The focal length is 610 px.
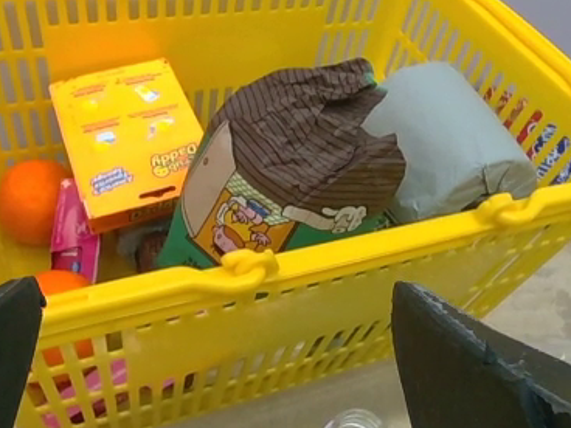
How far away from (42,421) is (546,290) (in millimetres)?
496

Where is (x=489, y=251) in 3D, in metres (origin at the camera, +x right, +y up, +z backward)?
(0.131, -0.024, -0.398)

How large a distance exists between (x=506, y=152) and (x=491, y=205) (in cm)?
11.6

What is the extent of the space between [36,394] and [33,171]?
237 millimetres

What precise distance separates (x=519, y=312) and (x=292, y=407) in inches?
10.03

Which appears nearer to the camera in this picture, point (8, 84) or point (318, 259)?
point (318, 259)

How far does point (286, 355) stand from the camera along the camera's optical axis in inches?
16.46

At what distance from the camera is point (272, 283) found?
284 mm

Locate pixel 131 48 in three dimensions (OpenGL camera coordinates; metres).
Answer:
(-0.131, 0.141, -0.503)

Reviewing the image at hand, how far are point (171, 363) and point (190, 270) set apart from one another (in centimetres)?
10.9

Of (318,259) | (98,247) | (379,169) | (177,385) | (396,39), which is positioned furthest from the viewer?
(396,39)

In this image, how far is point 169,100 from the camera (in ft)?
1.595

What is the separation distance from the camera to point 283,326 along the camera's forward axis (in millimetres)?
367

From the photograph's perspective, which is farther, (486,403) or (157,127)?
(157,127)

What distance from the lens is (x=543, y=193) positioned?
13.62 inches

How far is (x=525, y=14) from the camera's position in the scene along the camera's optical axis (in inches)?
29.29

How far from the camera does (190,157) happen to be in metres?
0.450

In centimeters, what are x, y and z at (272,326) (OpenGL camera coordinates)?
(-0.8, -6.6, -36.0)

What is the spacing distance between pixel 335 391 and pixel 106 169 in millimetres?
260

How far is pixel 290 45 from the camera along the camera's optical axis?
1.881ft

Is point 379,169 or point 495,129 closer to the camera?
point 379,169

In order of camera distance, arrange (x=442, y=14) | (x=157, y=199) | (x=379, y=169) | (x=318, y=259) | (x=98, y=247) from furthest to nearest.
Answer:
(x=442, y=14) > (x=98, y=247) > (x=157, y=199) > (x=379, y=169) > (x=318, y=259)

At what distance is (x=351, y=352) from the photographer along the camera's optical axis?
480 mm
